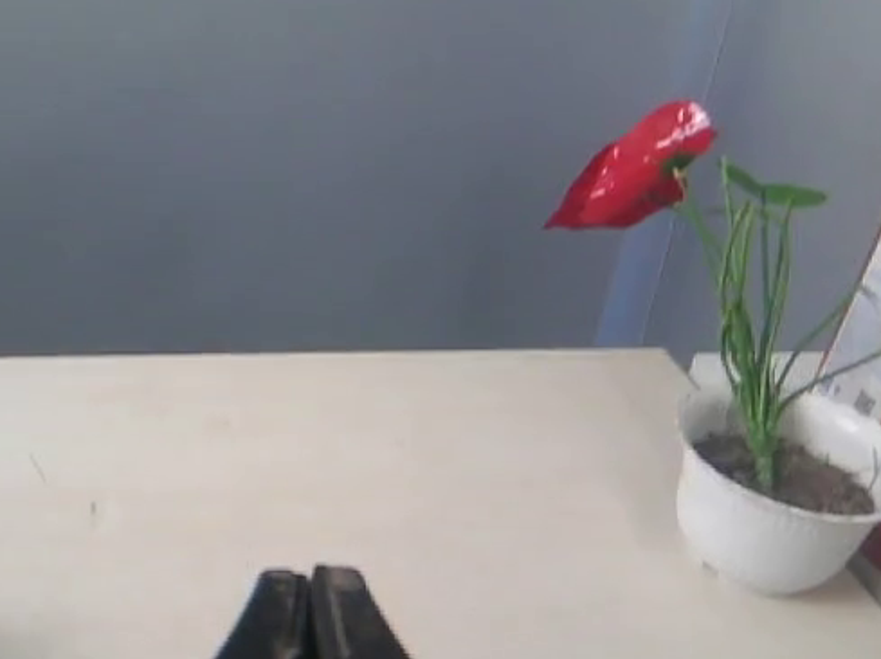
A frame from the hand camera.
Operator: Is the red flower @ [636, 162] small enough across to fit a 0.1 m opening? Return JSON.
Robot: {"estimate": true}
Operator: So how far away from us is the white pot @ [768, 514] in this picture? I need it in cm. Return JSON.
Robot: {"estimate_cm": 47.6}
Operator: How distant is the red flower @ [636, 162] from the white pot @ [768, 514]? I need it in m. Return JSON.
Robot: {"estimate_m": 0.285}
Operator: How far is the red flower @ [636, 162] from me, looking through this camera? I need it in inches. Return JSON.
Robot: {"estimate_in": 25.3}
